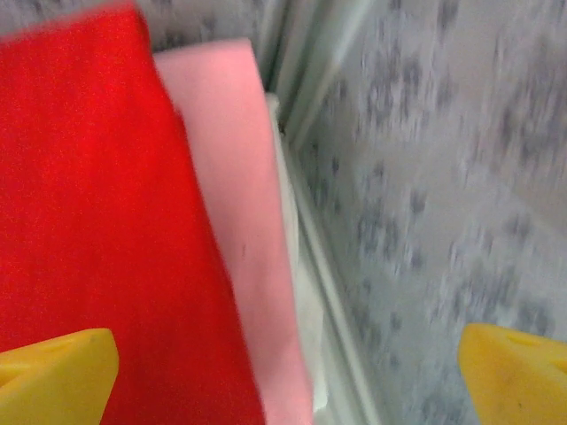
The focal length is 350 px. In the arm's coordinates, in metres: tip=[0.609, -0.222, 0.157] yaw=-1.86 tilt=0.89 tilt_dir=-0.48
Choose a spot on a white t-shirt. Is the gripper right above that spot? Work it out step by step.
White t-shirt: at (306, 354)
Where the gripper would land: (252, 354)
Offset right in the image ≈ 0.029 m
Offset up in the image ≈ 0.000 m
Image right, in the arm's axes = (cos(yaw), sin(yaw)) = (cos(-1.86), sin(-1.86)) = (-0.285, -0.958)
Image up, in the arm's axes = (-sin(yaw), cos(yaw)) = (0.958, -0.285)
Move = offset right × image right + offset up × image up = 0.029 × (-0.285, -0.958) + 0.000 × (0.958, -0.285) = (-0.008, -0.028) m
New position = tip + move = (0.609, -0.222) + (-0.008, -0.028) = (0.601, -0.250) m
Length of the move = √((-0.008)² + (-0.028)²) = 0.029 m
Lined up (within 0.02 m)? 0.029 ≥ 0.02, so no
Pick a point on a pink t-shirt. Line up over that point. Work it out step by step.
Pink t-shirt: at (239, 221)
Where the gripper would land: (252, 354)
Offset right in the image ≈ -0.009 m
Offset up in the image ≈ 0.062 m
Image right, in the arm's axes = (cos(yaw), sin(yaw)) = (cos(-1.86), sin(-1.86)) = (-0.285, -0.958)
Image up, in the arm's axes = (-sin(yaw), cos(yaw)) = (0.958, -0.285)
Move = offset right × image right + offset up × image up = -0.009 × (-0.285, -0.958) + 0.062 × (0.958, -0.285) = (0.062, -0.009) m
New position = tip + move = (0.609, -0.222) + (0.062, -0.009) = (0.671, -0.231) m
Length of the move = √(0.062² + (-0.009)²) = 0.063 m
Lined up already (within 0.02 m)? 0.063 ≥ 0.02, so no
